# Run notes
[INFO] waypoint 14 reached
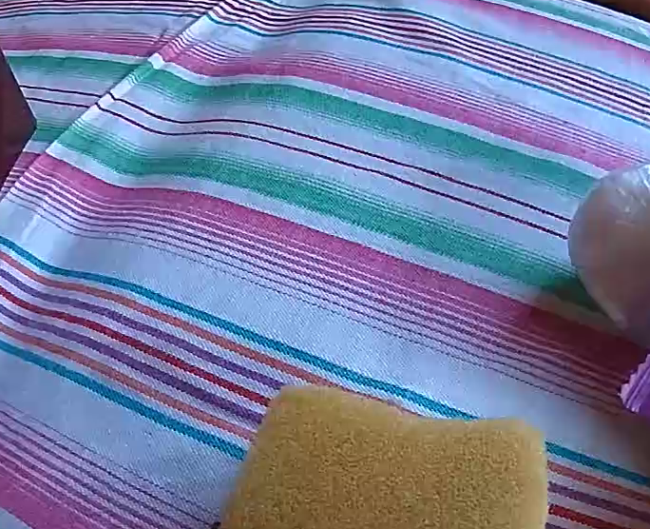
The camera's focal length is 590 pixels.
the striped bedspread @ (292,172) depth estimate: 0.193 metres.
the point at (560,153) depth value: 0.198 metres.
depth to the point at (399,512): 0.092 metres.
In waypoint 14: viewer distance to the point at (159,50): 0.250 metres.
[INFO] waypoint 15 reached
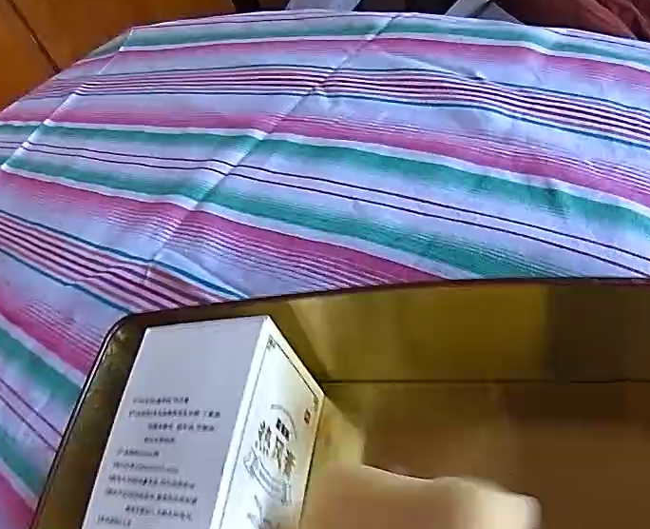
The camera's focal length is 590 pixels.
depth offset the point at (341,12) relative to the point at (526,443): 0.267 metres.
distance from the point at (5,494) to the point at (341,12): 0.409 metres.
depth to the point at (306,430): 0.199 metres.
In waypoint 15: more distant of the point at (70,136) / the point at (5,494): The point at (70,136).
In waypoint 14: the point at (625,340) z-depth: 0.149 metres.
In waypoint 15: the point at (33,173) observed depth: 0.480 metres.
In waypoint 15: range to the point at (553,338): 0.171 metres.
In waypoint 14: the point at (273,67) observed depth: 0.238 metres.
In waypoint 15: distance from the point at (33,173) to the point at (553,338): 0.467 metres.
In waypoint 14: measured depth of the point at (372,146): 0.201 metres.
